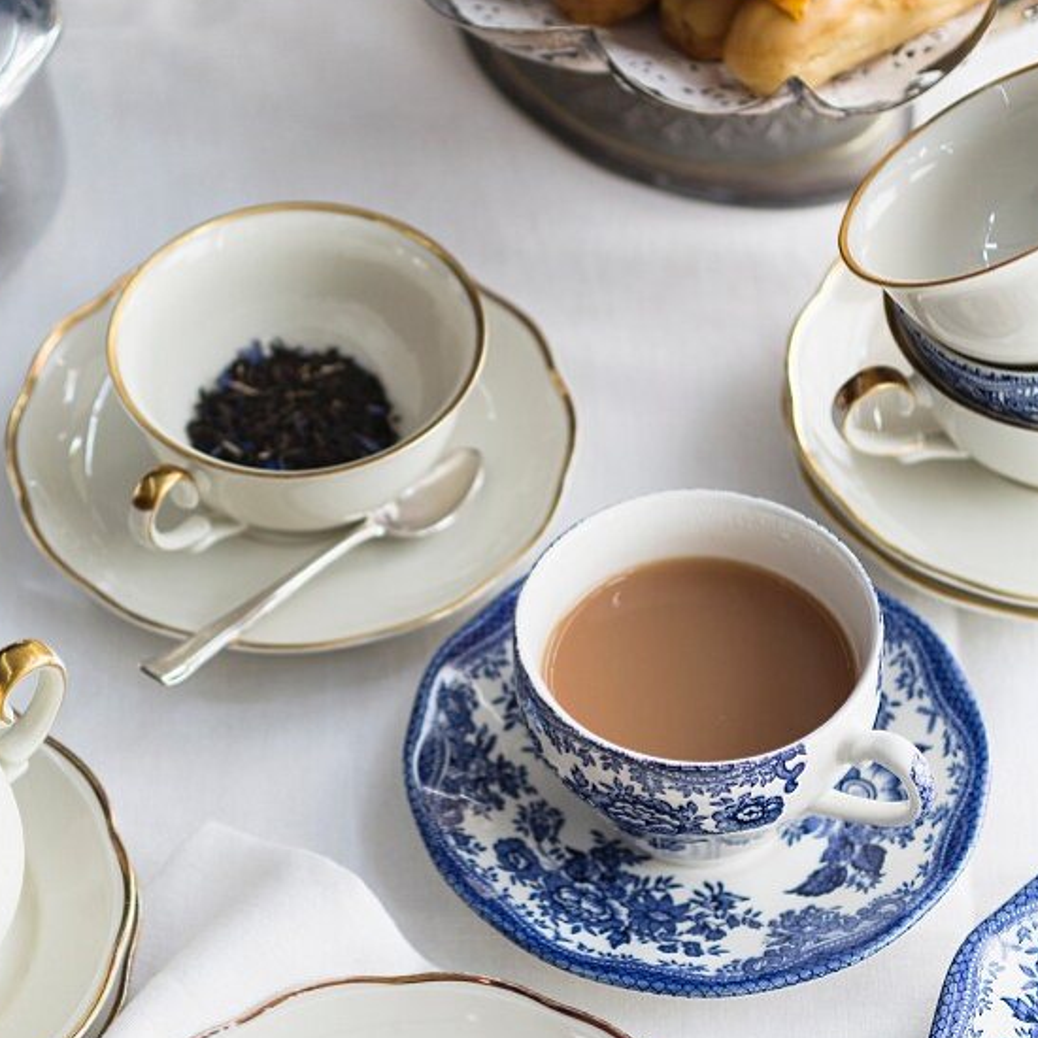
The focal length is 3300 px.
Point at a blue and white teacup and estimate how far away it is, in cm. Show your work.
Location: (716, 784)
Opposite edges: (565, 535), (897, 825)
Size in the image = √((897 − 565)² + (825 − 535)²) = 441 px
True size ≈ 10.5 cm
Distance from the camera = focal length × true size / size in the image = 3300 × 10.5 / 441 = 78.6 cm
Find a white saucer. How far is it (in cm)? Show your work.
Location: (338, 604)
Opposite edges: (19, 501), (555, 501)
Size in the image = 555 − 19 = 536 px
True size ≈ 14.4 cm
Distance from the camera = focal length × true size / size in the image = 3300 × 14.4 / 536 = 88.7 cm
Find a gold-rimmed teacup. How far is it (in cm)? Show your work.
Location: (297, 308)
Opposite edges: (131, 489), (455, 261)
Size in the image = √((455 − 131)² + (489 − 261)²) = 396 px
True size ≈ 11.0 cm
Distance from the camera = focal length × true size / size in the image = 3300 × 11.0 / 396 = 91.7 cm
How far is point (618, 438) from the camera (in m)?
0.921
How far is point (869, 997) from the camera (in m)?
0.792
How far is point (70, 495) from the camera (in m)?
0.899
